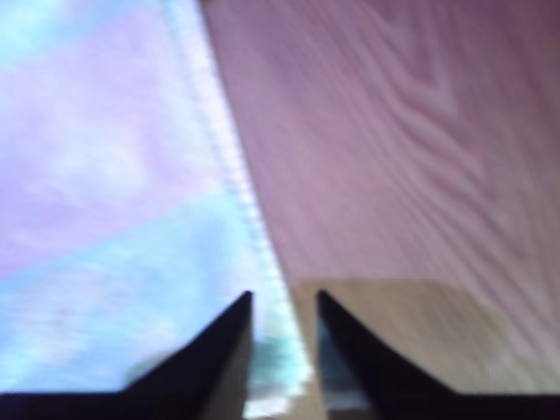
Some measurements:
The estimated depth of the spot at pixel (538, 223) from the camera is twenty-one centimetres.
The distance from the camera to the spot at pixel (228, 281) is nineteen centimetres.
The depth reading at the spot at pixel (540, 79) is twenty-two centimetres.
